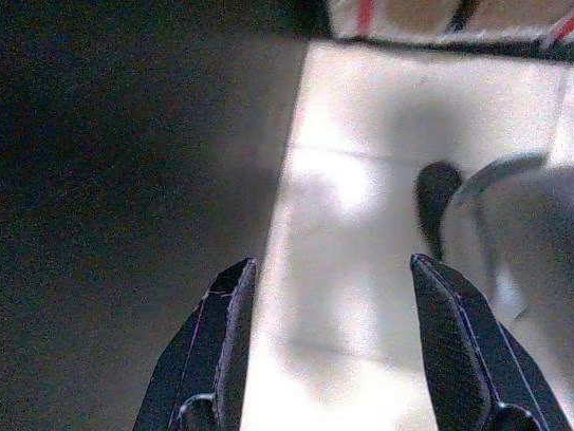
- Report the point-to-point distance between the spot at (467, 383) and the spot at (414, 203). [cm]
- 54.5 centimetres
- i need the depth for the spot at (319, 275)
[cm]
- 61.8 centimetres
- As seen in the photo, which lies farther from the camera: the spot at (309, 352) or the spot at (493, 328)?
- the spot at (309, 352)
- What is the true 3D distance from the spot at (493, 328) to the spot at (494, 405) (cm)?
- 1.6 centimetres
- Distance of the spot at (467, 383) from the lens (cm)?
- 7.7 centimetres
